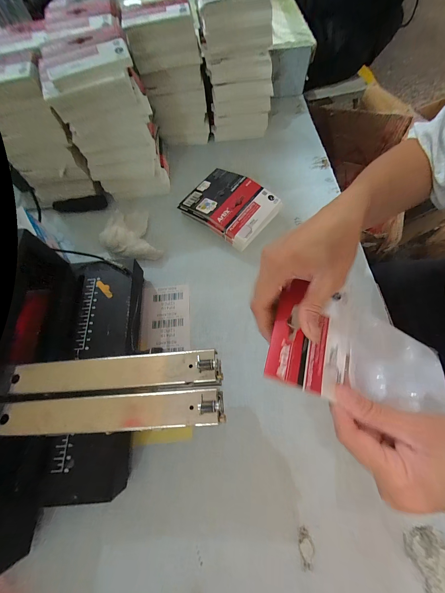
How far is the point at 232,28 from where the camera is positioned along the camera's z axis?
33.7 centimetres

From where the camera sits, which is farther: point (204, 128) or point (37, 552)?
point (204, 128)

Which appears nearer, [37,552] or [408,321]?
[37,552]

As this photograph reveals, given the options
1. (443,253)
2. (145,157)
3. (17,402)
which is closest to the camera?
(17,402)

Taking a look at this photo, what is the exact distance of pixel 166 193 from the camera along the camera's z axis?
1.383 feet

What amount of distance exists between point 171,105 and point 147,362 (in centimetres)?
44.8

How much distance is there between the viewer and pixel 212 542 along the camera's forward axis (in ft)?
0.757

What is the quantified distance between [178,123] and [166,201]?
0.511ft

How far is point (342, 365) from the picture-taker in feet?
0.632

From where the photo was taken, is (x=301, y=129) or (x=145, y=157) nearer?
(x=145, y=157)

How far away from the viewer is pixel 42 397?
0.193 meters

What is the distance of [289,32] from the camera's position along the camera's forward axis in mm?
513

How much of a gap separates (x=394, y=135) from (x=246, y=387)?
0.841 meters

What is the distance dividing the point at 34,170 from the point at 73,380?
0.359 metres

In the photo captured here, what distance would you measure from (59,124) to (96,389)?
1.198 feet

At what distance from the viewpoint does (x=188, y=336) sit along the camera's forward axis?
316mm

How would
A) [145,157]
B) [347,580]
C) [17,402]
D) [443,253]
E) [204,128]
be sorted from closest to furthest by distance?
[17,402]
[347,580]
[145,157]
[204,128]
[443,253]

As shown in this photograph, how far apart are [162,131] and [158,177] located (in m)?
0.115

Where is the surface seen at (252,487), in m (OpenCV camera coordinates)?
(0.032, 0.202, 0.248)

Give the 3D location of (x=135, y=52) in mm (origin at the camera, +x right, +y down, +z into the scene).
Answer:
(-129, -362, 348)

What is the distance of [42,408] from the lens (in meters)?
0.189

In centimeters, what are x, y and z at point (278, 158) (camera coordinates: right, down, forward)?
(10.8, -26.4, 45.0)

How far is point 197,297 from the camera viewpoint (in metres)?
0.337
